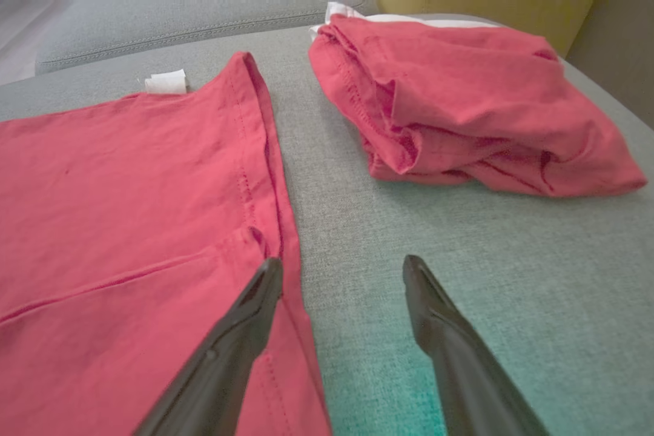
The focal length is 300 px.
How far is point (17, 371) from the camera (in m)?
0.109
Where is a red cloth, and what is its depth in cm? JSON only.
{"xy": [456, 97], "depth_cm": 13.3}
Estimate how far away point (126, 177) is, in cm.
16.2
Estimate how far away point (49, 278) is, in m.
0.129
